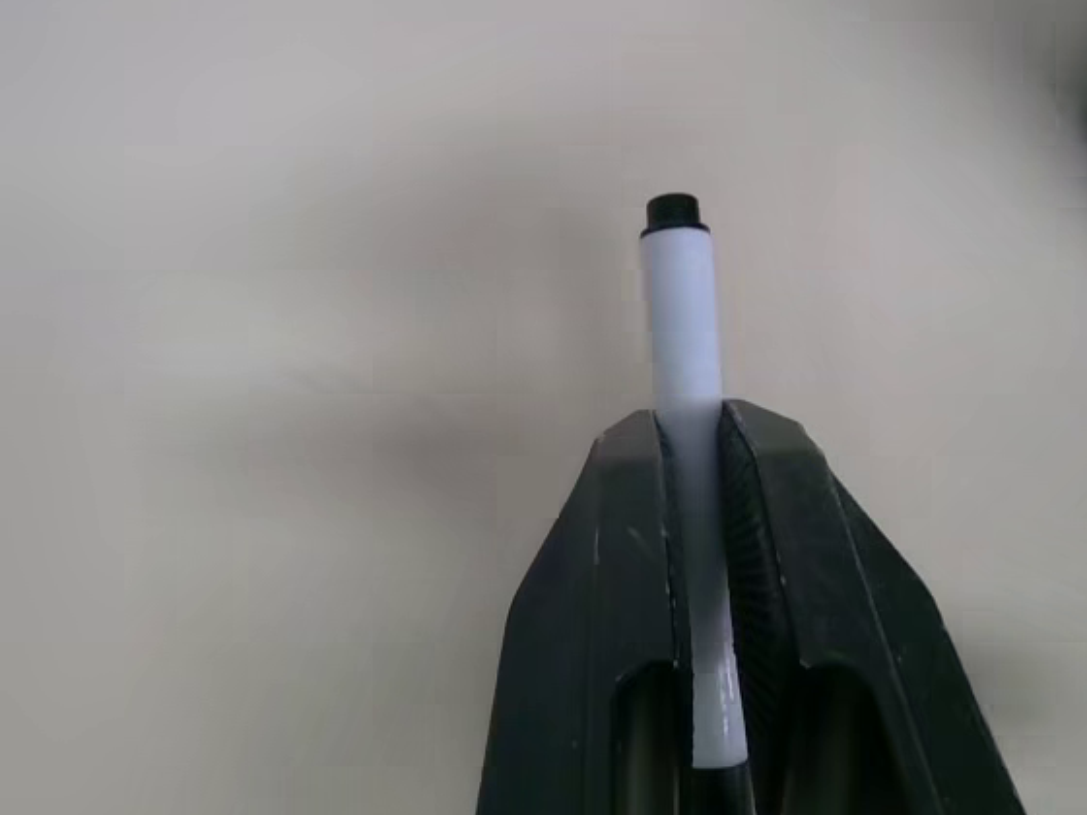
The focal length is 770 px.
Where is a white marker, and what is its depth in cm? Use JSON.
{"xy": [680, 266], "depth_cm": 9.5}
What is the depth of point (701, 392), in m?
0.092
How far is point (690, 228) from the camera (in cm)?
9.7
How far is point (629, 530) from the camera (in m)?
0.068
